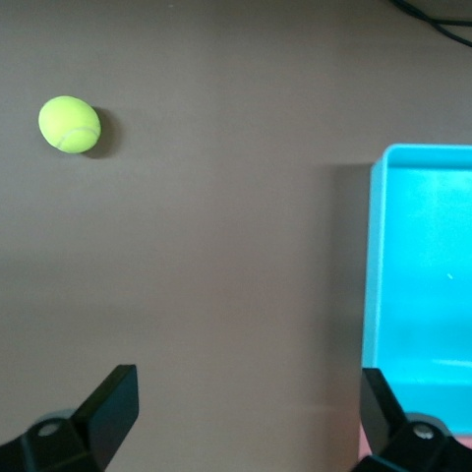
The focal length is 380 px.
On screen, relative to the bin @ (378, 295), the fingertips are lower.
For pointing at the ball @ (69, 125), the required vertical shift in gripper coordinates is up.
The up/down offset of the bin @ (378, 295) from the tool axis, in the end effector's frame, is 3.1 cm down.
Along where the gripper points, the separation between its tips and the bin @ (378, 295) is 24.4 cm.
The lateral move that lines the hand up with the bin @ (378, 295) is 12.1 cm to the right.
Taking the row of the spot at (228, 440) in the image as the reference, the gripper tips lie above it.
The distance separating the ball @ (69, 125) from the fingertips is 41.6 cm.
